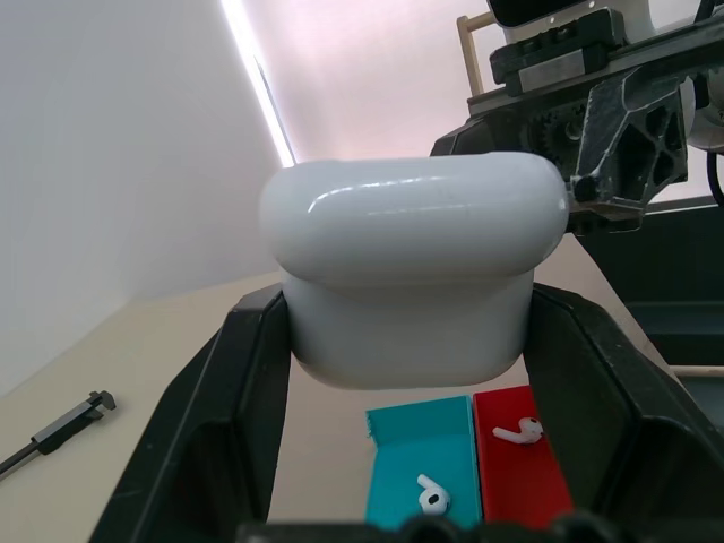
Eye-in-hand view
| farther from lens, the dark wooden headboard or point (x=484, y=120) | not found |
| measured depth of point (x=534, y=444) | 264 millimetres |
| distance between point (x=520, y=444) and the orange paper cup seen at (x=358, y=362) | no orange paper cup in view |
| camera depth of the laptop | not in this picture |
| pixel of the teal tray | (x=395, y=441) |
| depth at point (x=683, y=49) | 108 millimetres |
